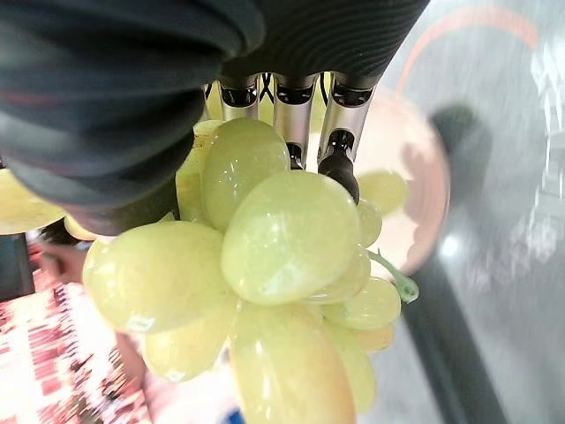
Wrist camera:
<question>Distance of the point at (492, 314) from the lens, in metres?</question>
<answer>0.256 metres.</answer>
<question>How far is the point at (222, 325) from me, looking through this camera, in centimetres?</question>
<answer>7.1 centimetres.</answer>
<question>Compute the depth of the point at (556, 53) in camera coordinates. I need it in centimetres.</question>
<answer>19.4 centimetres.</answer>
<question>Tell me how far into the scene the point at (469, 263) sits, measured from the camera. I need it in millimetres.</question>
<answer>262 millimetres.</answer>
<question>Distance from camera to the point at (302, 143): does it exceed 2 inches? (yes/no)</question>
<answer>Yes.</answer>
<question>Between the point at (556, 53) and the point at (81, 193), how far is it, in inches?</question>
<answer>11.9 inches.</answer>
